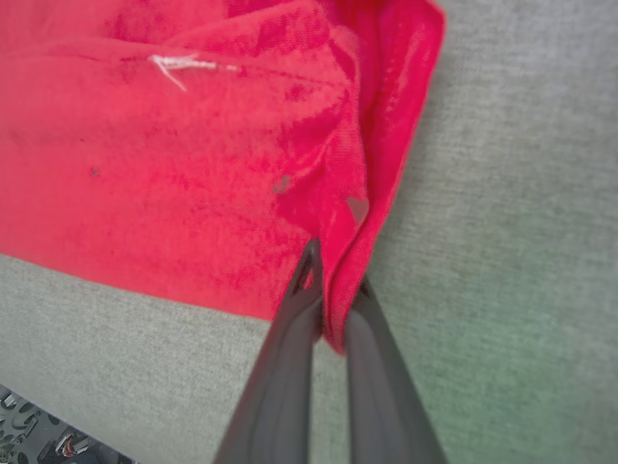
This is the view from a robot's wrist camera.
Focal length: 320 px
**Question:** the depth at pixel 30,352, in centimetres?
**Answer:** Around 15.6 cm.

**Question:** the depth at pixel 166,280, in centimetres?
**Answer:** Around 11.8 cm.

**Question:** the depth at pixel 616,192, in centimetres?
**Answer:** Around 7.4 cm.

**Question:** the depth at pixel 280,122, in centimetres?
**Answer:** Around 9.5 cm.

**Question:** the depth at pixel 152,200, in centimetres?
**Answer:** Around 11.4 cm.

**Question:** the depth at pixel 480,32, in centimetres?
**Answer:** Around 8.1 cm.

